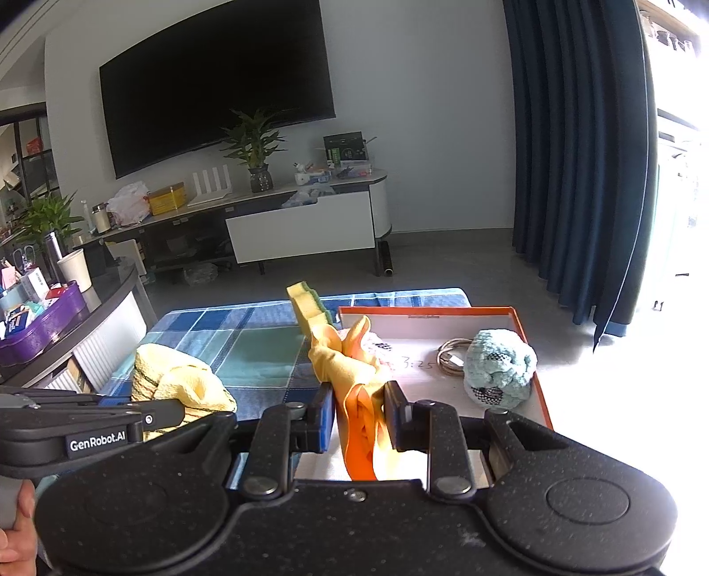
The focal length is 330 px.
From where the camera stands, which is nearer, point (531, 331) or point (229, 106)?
point (531, 331)

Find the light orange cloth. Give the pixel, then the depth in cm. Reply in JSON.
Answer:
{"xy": [354, 380], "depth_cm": 12.9}

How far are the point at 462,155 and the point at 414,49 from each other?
1.974 feet

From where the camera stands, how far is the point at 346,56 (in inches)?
49.11

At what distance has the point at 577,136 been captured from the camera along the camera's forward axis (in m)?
0.800

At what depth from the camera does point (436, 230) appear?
5.627 feet

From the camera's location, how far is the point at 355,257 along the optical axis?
169.6 centimetres

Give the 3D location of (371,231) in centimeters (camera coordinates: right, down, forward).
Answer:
(6.4, -31.2, 127.5)

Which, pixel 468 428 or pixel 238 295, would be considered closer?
pixel 468 428

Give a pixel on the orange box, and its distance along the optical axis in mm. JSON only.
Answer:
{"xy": [427, 312], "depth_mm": 414}

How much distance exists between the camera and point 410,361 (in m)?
0.396

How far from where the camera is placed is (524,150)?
1.228 meters

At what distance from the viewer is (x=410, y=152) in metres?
1.494

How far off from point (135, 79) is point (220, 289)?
1.380 meters

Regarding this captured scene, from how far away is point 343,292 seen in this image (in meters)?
1.414

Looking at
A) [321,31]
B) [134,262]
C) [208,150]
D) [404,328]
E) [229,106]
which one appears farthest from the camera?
[208,150]

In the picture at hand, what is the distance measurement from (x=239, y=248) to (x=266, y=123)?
605 millimetres

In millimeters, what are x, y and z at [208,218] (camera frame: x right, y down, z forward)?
(-701, -442, 1438)

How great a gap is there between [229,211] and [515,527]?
1.524 m
